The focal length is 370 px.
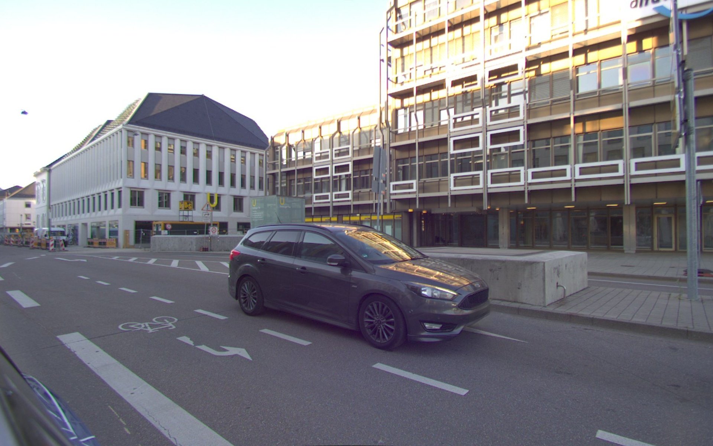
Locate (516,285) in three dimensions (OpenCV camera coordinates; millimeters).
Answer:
(2748, 1037, 6150)

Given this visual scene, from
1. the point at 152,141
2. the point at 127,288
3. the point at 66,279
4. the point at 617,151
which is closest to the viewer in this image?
the point at 127,288

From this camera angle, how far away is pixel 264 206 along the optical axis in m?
28.1

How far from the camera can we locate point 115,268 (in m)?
14.2

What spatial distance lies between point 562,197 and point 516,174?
304 cm

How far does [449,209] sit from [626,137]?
1157 cm

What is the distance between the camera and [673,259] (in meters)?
19.0

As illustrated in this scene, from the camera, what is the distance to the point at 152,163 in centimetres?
4264

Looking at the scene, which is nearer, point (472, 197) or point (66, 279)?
point (66, 279)

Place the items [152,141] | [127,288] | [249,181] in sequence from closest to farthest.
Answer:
1. [127,288]
2. [152,141]
3. [249,181]

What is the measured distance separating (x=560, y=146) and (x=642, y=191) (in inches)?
258

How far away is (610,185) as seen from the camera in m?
21.1

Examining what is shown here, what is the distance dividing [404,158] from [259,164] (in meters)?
30.3

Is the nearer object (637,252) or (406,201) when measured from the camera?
(637,252)

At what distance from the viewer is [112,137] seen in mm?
43133

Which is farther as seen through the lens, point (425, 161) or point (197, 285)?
point (425, 161)

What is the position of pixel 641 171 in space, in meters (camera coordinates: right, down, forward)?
(15.22, -2.56, 19.42)

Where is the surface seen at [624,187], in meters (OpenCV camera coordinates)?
(15.26, -1.85, 20.67)

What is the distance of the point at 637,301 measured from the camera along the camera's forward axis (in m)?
6.52

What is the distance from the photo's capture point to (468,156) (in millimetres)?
28279

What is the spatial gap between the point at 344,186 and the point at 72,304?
3046cm

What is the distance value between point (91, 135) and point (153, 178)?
27.5 meters

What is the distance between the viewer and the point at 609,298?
688cm
